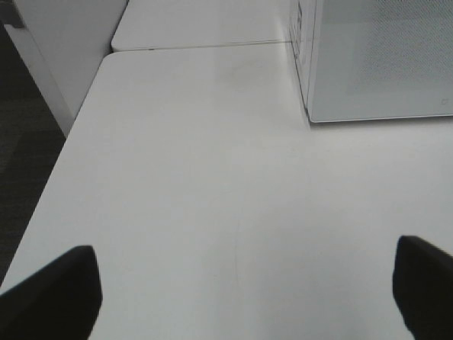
the microwave seen at (375, 59) lateral position vs fingertips: 7 in right.
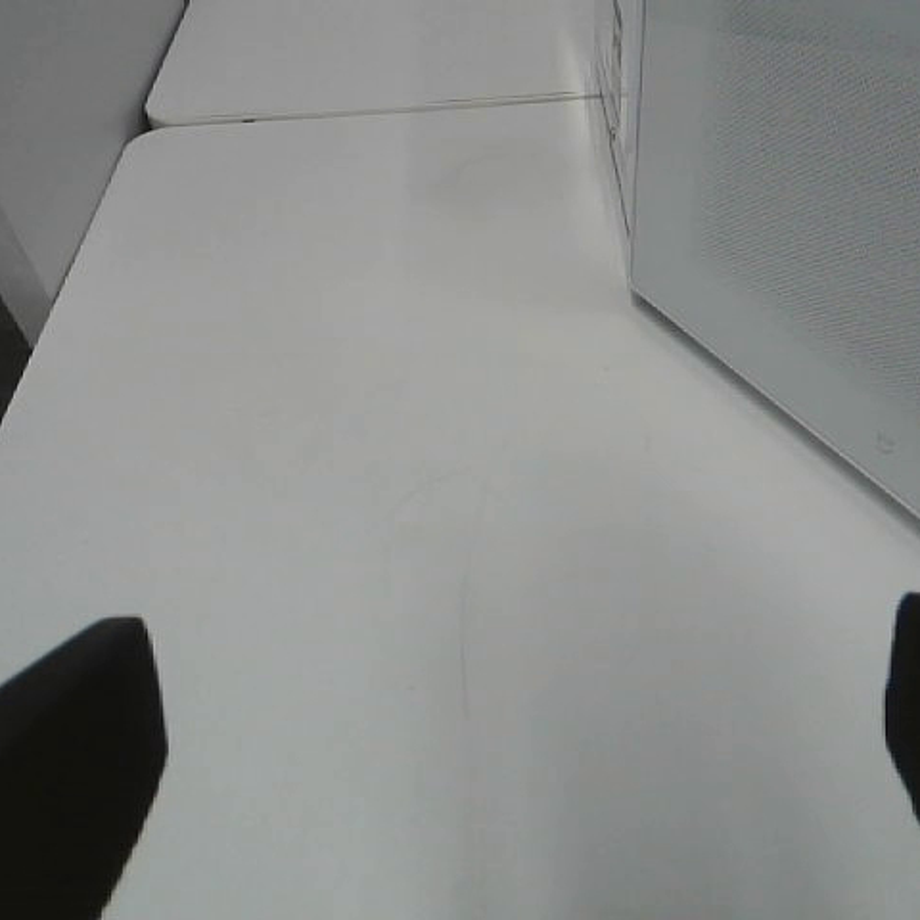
the microwave seen at (876, 190) lateral position vs fingertips: 5 in right.
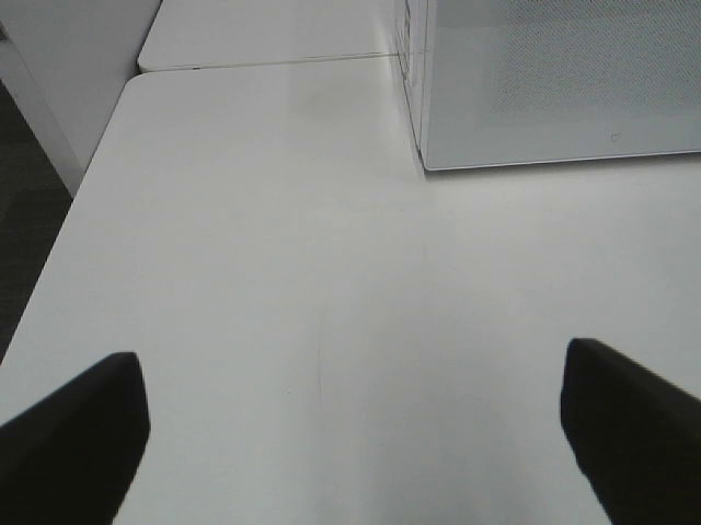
the microwave seen at (515, 81) lateral position vs fingertips: 6 in right.
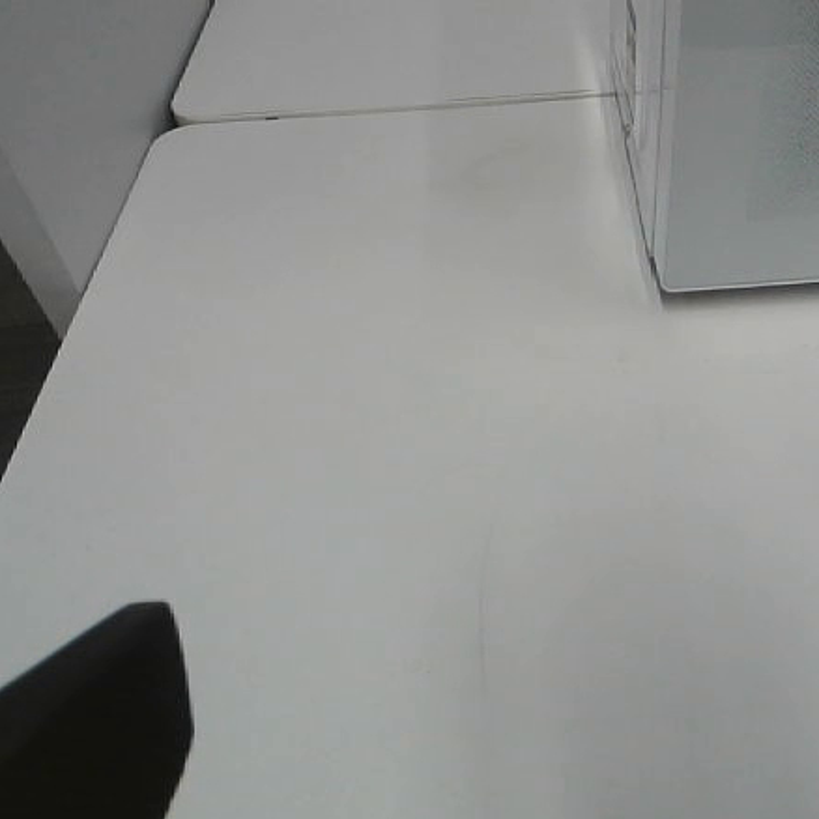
the microwave seen at (816, 139) lateral position vs fingertips: 6 in right.
